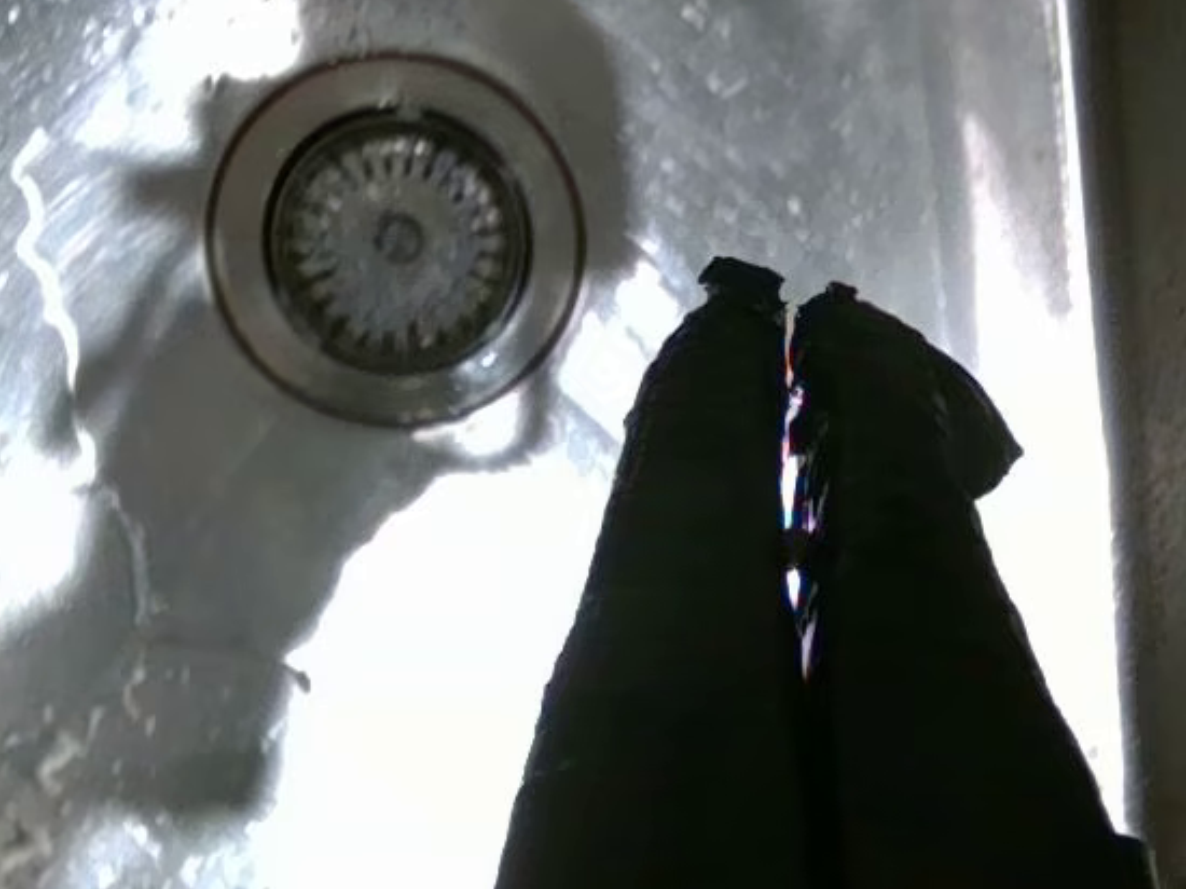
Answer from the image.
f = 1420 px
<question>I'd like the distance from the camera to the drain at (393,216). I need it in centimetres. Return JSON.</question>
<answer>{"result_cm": 45.1}</answer>
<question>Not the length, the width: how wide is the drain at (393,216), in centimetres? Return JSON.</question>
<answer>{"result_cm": 11.7}</answer>
